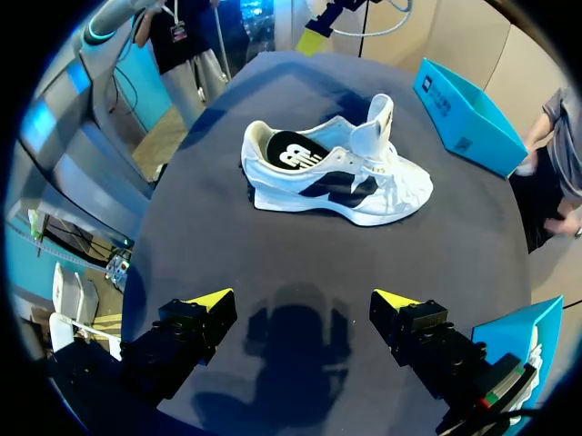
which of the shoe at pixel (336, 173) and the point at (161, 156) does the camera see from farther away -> The point at (161, 156).
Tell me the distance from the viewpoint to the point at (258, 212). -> 28.6 cm.
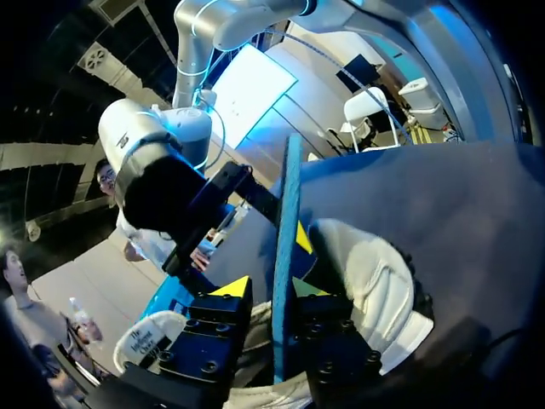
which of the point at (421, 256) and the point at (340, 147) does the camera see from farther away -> The point at (340, 147).
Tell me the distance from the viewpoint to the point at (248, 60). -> 128.0 cm.
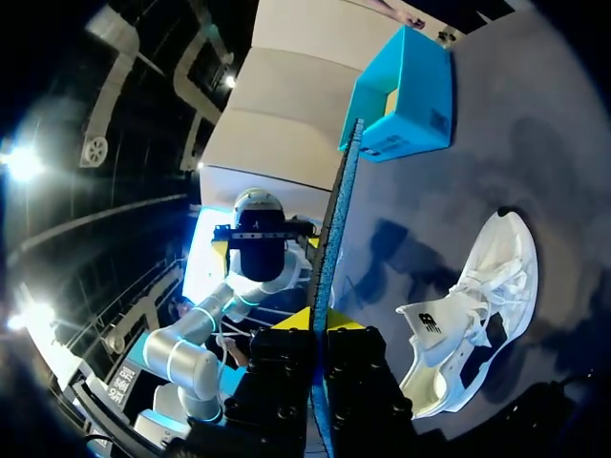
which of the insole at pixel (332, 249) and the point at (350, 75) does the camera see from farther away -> The point at (350, 75).
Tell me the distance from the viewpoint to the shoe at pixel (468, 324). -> 13.5 cm.
